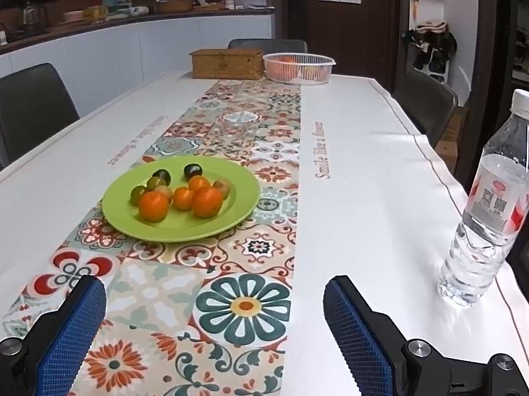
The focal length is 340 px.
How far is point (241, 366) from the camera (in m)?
0.25
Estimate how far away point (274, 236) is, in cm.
40.2
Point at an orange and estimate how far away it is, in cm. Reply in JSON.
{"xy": [208, 202], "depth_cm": 41.6}
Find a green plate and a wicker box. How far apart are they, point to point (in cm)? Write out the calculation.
Green plate: pixel (181, 227), depth ≈ 41.7 cm
Wicker box: pixel (235, 62), depth ≈ 114.4 cm
Offset across the image ≈ 50.6 cm
Depth offset = 114.4 - 41.7 = 72.7 cm
Total distance = √(offset across the image² + depth offset²) = √(50.6² + 72.7²) = 88.6 cm
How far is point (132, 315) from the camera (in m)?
0.30
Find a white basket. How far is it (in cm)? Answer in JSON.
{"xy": [286, 67], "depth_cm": 108.4}
